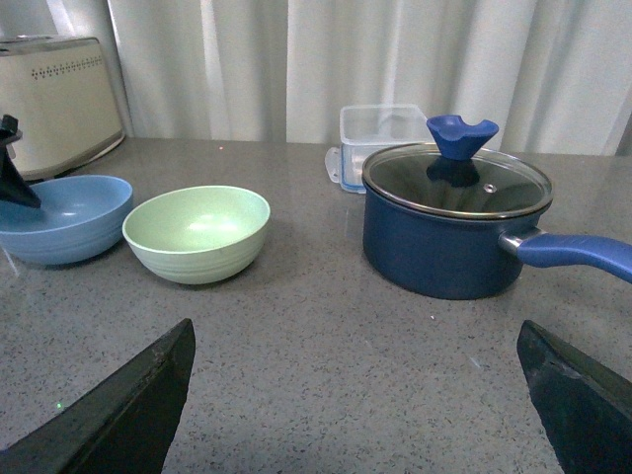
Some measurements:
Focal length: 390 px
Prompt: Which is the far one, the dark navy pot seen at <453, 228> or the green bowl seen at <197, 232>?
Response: The green bowl is further away.

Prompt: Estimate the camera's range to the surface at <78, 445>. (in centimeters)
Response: Estimated at 6.0 cm.

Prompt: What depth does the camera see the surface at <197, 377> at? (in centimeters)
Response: Somewhere near 27.4 cm.

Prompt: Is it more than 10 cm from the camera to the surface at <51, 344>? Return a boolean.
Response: True

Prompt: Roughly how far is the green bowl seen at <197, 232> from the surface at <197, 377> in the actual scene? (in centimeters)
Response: approx 18.5 cm

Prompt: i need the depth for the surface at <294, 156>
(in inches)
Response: I'd estimate 26.5 in.

